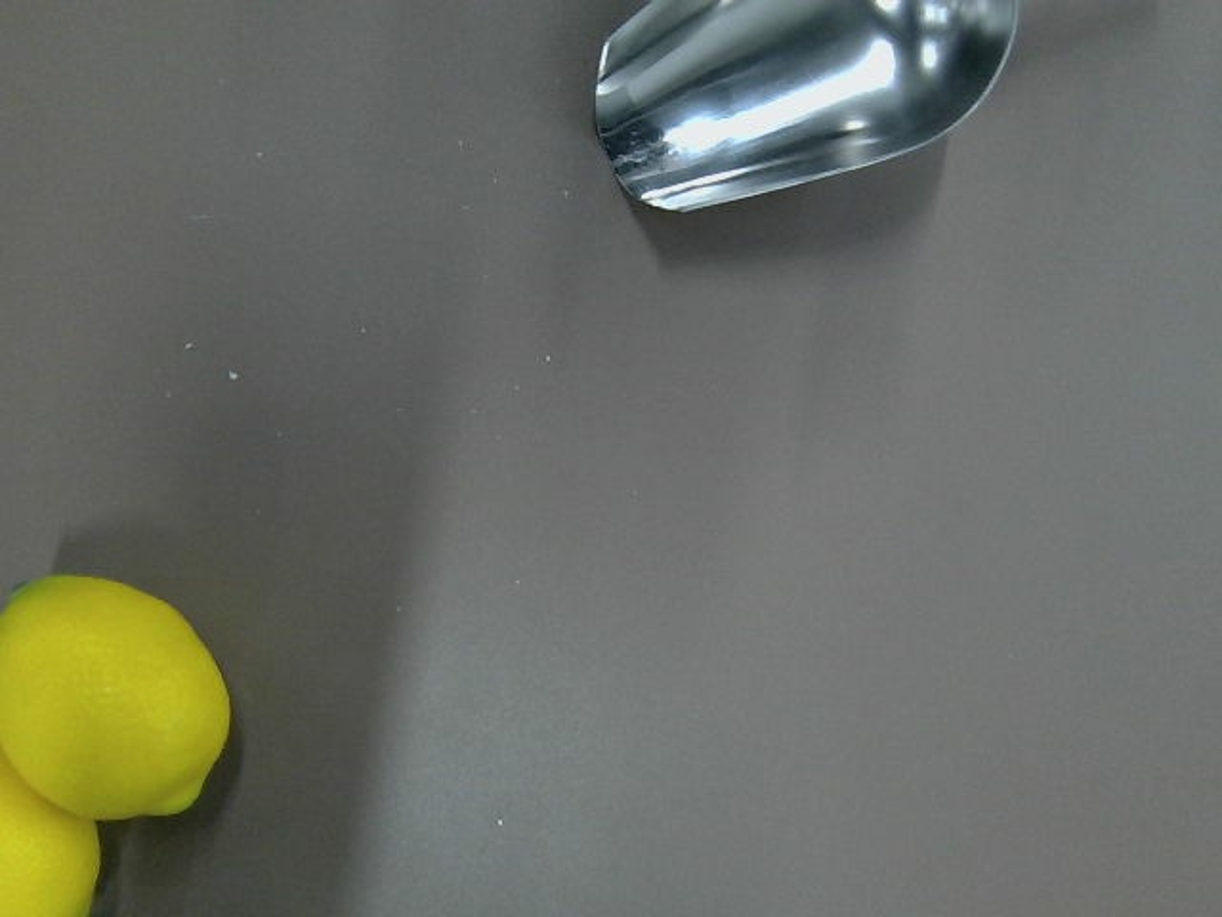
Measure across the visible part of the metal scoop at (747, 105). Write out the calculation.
True size ≈ 13.3 cm
Edge pixels: (594, 105), (978, 105)
Apparent size = 978 - 594 = 384 px
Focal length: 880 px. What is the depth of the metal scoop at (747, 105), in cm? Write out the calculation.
Depth = focal length * true size / apparent size = 880 * 13.3 / 384 = 30.5 cm
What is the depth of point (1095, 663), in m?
0.351
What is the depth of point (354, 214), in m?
0.331
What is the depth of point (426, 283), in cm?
33.3
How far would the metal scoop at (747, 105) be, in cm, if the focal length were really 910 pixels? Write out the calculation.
Depth = focal length * true size / apparent size = 910 * 13.3 / 384 = 31.5 cm
